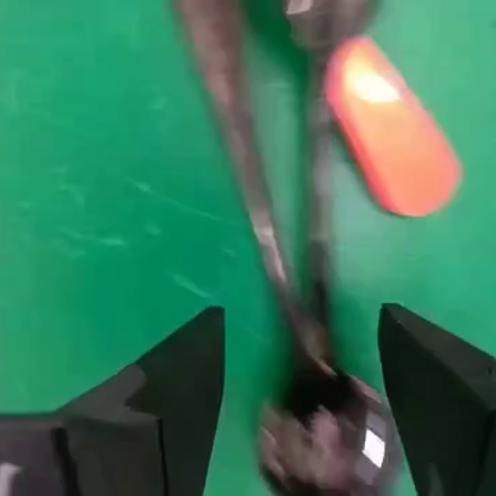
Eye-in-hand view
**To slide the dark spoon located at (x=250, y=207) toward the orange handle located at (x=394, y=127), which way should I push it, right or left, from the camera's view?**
Right.

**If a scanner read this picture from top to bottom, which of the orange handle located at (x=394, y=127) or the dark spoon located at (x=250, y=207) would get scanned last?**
The dark spoon.

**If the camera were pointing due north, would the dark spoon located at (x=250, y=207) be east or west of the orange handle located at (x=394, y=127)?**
West.

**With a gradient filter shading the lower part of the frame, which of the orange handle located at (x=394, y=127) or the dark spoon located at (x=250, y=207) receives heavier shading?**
The dark spoon.

